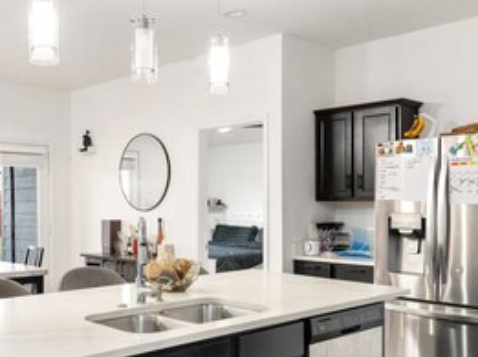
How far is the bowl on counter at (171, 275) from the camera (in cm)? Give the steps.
Edges: (144, 274), (199, 274)
Real size ≈ 25.6 cm
Size in the image = 199 − 144 = 55 px
Focal length ≈ 590 px
Distance from the camera = focal length × real size / size in the image = 590 × 25.6 / 55 = 274.6 cm
